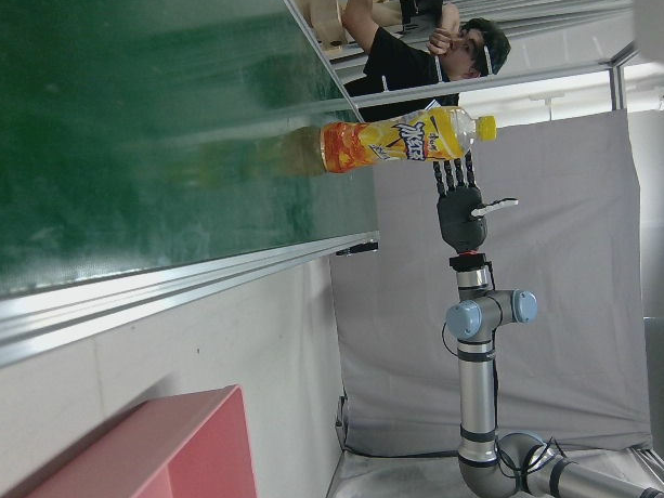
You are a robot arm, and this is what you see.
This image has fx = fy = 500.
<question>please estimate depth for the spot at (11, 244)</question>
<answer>145 mm</answer>
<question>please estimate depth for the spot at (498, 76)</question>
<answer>1462 mm</answer>
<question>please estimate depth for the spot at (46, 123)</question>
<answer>161 mm</answer>
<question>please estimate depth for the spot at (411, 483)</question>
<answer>1384 mm</answer>
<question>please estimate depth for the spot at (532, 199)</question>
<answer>1489 mm</answer>
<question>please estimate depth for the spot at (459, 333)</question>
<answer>1059 mm</answer>
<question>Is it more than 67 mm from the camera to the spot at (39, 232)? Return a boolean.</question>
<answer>true</answer>
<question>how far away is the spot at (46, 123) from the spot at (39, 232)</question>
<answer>36 mm</answer>
